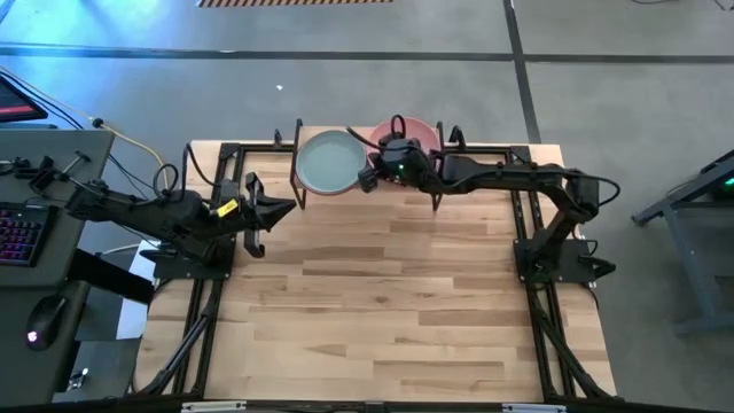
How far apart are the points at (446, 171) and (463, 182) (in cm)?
4.1
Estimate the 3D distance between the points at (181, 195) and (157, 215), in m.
0.125
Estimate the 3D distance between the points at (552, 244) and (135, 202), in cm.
92.9
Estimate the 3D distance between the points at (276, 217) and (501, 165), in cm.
45.0
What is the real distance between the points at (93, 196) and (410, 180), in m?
0.648
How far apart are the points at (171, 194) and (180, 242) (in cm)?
28.1
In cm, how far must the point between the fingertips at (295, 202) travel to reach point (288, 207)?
1.6
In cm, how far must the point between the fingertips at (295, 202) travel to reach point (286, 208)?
2.1
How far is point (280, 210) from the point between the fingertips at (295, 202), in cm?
3.3
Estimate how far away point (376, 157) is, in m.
0.849
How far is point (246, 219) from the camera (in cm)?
69.7
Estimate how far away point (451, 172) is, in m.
0.724
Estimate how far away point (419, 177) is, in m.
0.755
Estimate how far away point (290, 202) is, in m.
0.715
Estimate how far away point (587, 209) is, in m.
0.675
